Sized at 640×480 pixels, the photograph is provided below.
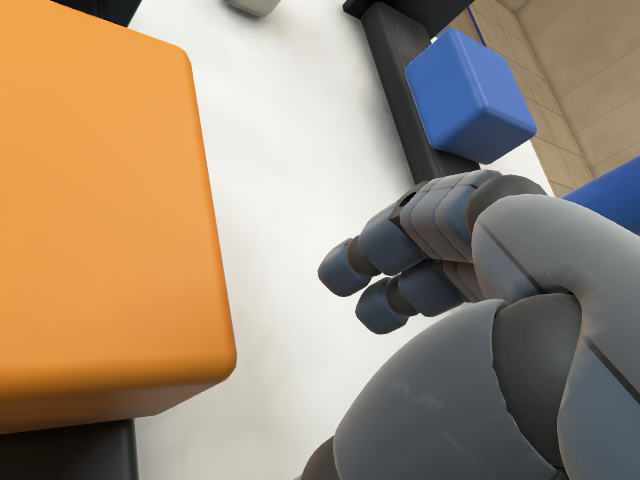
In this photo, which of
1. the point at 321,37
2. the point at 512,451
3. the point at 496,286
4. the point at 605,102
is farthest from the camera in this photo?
the point at 605,102

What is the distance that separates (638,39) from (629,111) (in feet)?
1.61

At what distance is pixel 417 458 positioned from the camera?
2.84 inches

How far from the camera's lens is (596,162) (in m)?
3.72

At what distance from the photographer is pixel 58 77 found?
173 millimetres

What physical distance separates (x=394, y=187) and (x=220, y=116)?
16.4 centimetres

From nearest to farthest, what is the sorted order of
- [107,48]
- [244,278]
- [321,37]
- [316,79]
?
[107,48], [244,278], [316,79], [321,37]

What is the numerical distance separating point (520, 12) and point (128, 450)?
4817 mm

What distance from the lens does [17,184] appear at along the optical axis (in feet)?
0.49

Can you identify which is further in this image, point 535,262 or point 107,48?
point 107,48

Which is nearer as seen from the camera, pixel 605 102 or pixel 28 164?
pixel 28 164

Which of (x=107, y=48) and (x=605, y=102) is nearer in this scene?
(x=107, y=48)

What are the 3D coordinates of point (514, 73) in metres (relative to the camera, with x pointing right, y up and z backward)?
(1.332, 1.140, -3.646)

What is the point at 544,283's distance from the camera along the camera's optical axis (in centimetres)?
7.7

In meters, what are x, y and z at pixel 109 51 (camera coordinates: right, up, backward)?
(-0.076, 0.068, -0.192)

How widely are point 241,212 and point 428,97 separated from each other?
21.7cm

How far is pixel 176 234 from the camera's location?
175mm

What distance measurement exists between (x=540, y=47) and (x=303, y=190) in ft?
14.37

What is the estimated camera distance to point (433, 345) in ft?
0.25

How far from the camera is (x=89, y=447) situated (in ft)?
0.62

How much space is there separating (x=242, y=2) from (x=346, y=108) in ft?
0.39

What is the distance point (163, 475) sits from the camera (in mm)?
230

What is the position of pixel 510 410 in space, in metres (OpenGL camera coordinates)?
(0.024, -0.022, -0.068)
